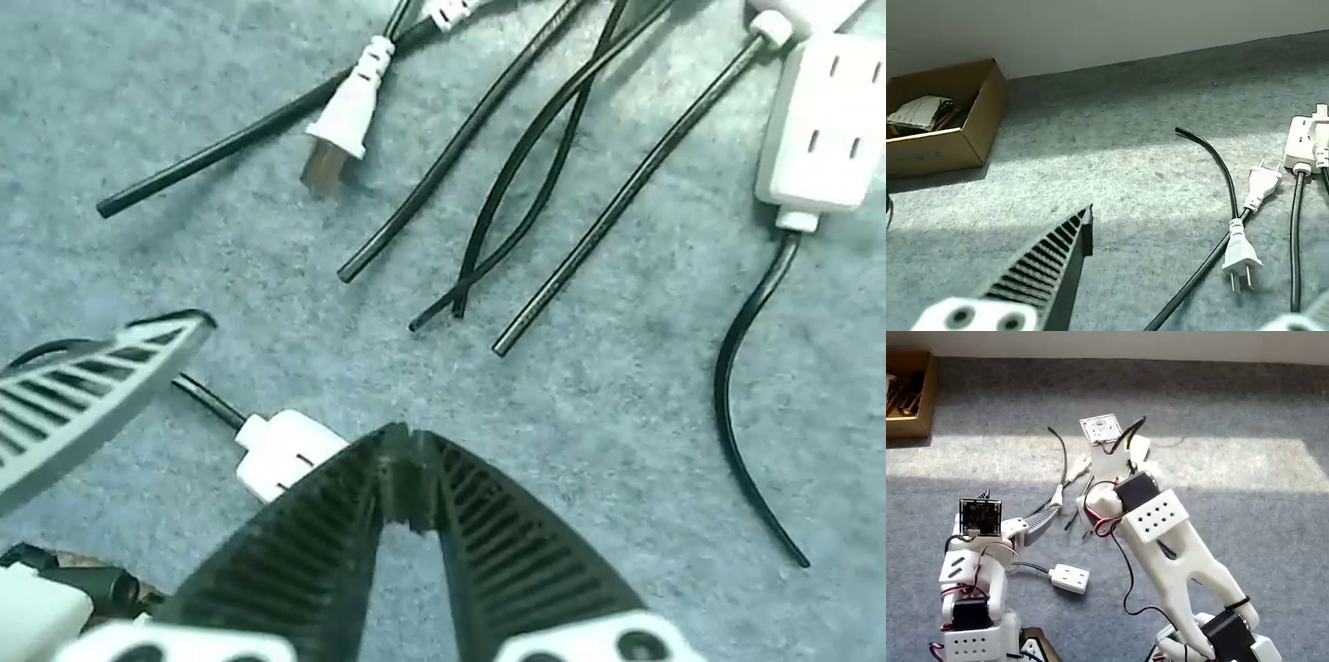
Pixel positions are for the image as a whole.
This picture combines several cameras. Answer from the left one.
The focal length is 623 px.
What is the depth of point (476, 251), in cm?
21.1
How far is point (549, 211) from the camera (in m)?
0.214
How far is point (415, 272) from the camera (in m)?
0.221
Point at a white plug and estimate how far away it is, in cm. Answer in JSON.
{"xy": [285, 452], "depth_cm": 21.4}
